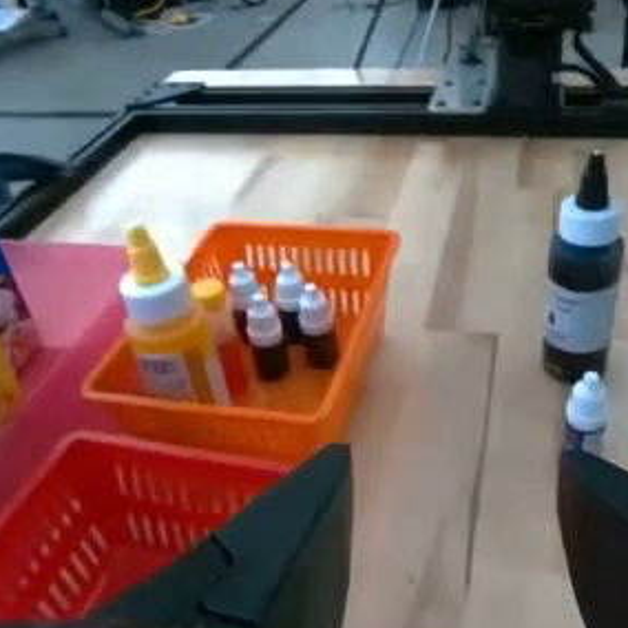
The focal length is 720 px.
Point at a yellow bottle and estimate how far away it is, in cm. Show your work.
Pixel: (166, 323)
Edge pixels: (126, 332), (200, 309)
Size in pixels = √((200 − 126)² + (332 − 309)²) = 77 px
True size ≈ 3.2 cm
Depth = focal length × true size / size in pixels = 720 × 3.2 / 77 = 29.9 cm
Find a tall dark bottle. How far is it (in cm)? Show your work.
Pixel: (589, 246)
Edge pixels: (548, 264), (619, 269)
Size in pixels = √((619 − 548)² + (269 − 264)²) = 71 px
True size ≈ 3.3 cm
Depth = focal length × true size / size in pixels = 720 × 3.3 / 71 = 33.5 cm
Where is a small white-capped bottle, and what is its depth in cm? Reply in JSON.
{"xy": [584, 434], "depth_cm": 31.7}
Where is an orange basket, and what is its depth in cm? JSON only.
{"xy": [292, 419], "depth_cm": 28.5}
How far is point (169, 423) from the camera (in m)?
0.30
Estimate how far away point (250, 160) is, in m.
0.62
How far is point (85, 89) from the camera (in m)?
3.09
